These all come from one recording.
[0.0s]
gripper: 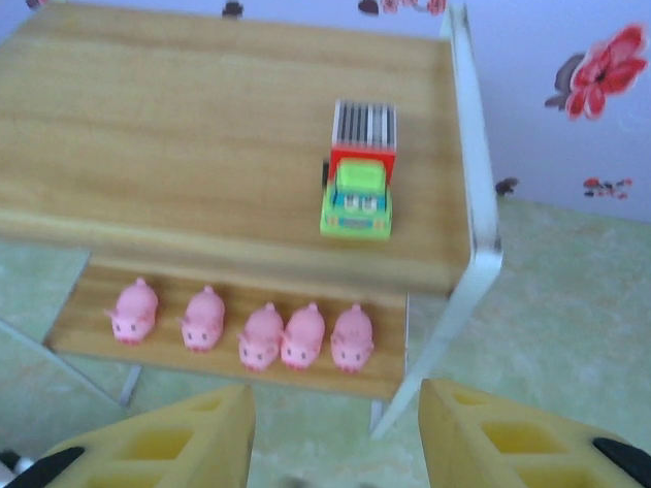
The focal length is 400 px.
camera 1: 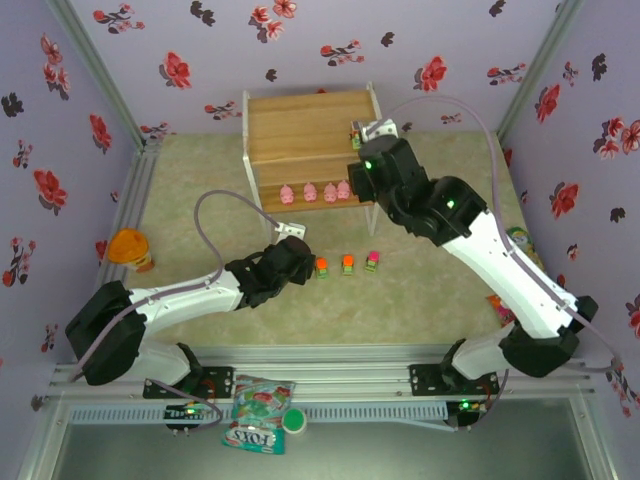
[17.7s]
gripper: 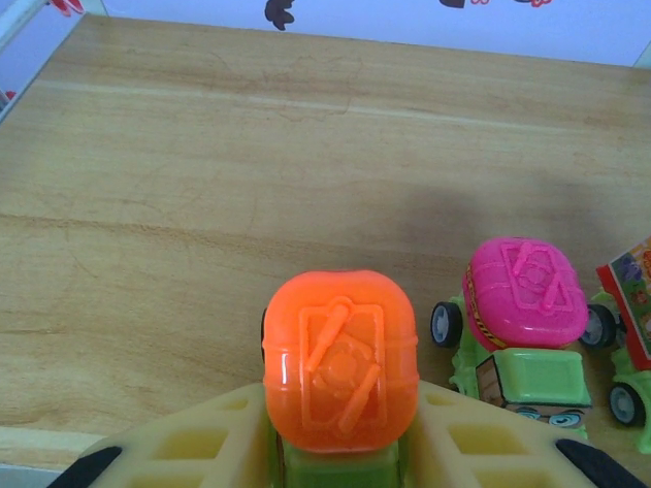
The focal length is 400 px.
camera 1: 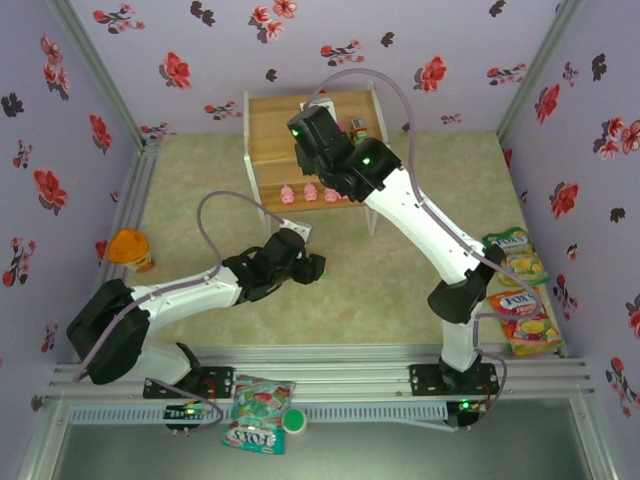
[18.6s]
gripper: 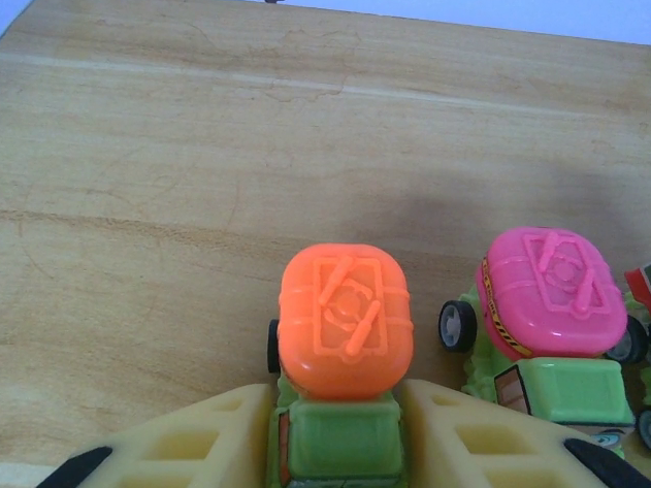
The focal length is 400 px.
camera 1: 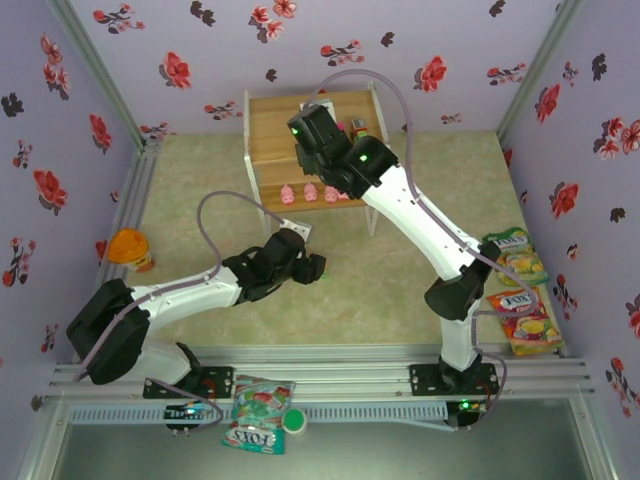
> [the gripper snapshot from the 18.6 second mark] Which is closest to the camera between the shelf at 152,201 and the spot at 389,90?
the shelf at 152,201
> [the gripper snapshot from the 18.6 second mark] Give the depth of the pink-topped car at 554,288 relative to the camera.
82 mm
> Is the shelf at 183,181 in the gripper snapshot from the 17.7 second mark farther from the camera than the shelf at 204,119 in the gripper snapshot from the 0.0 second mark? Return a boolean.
false
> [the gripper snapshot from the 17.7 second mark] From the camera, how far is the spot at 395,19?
405 mm
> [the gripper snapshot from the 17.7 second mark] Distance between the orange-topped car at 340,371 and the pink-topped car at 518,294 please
53 mm
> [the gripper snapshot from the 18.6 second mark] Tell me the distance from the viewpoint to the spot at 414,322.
110 mm
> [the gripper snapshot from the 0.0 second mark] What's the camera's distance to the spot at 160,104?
226 mm
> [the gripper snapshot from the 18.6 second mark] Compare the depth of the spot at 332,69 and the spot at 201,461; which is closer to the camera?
the spot at 201,461
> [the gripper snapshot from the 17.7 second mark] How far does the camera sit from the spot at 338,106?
174 mm
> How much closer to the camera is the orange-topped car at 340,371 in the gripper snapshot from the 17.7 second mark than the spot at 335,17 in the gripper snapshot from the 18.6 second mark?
116 mm
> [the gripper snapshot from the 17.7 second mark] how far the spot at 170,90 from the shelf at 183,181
54 mm
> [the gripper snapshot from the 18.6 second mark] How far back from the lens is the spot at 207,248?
119 mm
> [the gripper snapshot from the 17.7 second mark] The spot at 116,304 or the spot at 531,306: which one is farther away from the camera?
the spot at 116,304
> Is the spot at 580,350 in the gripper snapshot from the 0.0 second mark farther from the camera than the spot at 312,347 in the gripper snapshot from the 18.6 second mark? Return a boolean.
true
